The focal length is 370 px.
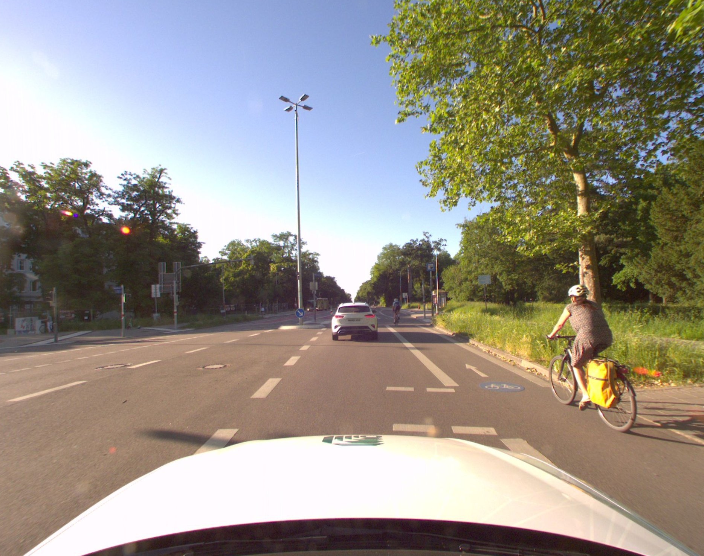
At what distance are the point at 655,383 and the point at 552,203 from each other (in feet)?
23.9

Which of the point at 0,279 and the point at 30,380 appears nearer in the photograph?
the point at 30,380

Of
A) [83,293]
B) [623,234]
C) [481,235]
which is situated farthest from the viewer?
[481,235]

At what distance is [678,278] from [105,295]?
53068mm

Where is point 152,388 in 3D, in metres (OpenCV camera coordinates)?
(-3.58, 1.96, 6.42)

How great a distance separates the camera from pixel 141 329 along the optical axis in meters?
30.9

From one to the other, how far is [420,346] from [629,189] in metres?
7.41

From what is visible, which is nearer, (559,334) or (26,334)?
(559,334)

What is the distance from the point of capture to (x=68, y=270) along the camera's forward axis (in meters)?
36.4

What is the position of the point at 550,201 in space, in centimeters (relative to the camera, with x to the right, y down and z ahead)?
(672, -253, 1262)

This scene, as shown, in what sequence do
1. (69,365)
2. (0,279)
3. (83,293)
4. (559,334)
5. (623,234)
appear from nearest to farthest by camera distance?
(559,334)
(69,365)
(83,293)
(0,279)
(623,234)

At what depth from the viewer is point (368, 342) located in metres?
13.1

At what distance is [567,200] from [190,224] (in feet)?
178

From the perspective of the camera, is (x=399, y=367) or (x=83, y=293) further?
(x=83, y=293)

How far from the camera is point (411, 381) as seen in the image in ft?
22.3

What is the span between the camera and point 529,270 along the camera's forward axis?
74.5 metres

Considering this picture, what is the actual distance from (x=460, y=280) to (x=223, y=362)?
6467 cm

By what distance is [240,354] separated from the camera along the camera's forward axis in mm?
10788

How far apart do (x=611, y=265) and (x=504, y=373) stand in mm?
62792

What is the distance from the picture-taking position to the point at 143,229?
38.4 meters

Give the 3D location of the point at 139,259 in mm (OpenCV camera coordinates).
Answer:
(-21795, -1814, 37384)

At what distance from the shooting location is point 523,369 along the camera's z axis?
7.72 metres

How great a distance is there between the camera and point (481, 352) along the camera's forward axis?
10238 mm
